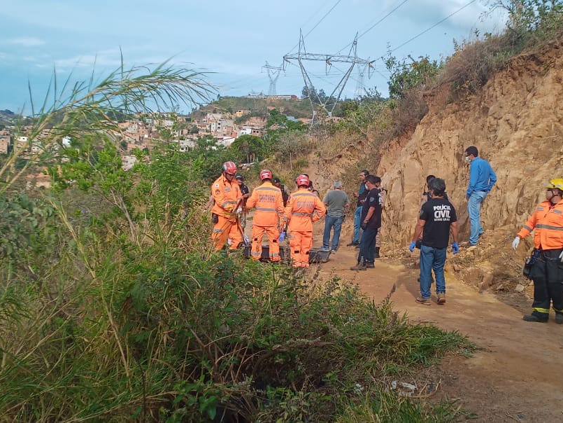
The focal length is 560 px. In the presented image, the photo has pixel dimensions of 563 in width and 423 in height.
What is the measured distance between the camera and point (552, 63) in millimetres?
12356

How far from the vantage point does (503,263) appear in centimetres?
959

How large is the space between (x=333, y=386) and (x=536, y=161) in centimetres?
871

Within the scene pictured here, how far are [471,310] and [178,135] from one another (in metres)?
4.89

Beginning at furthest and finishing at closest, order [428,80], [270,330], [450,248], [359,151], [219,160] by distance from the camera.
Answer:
[219,160]
[359,151]
[428,80]
[450,248]
[270,330]

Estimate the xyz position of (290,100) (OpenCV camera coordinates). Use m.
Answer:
(1.04, -12.45, 62.84)

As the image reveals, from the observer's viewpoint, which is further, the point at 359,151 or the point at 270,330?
the point at 359,151

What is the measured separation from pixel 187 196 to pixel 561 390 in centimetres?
467

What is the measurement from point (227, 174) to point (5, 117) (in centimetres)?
547

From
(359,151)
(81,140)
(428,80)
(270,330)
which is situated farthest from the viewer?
(359,151)

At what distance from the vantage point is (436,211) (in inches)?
305

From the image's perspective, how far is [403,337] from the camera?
210 inches

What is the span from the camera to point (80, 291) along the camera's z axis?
4.07 metres

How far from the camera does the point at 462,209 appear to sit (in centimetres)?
1263

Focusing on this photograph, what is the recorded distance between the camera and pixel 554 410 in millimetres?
4119

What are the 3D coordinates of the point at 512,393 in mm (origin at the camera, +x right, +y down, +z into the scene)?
(1862, 1464, 4461)

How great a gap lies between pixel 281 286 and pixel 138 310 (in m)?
1.28

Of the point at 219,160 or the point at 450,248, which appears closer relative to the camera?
the point at 450,248

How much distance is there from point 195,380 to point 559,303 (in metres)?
5.00

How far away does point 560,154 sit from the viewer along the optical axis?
1076 centimetres

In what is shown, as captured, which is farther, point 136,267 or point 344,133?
point 344,133

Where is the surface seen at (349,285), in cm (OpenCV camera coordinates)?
(78, 85, 643)

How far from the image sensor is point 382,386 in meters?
4.56
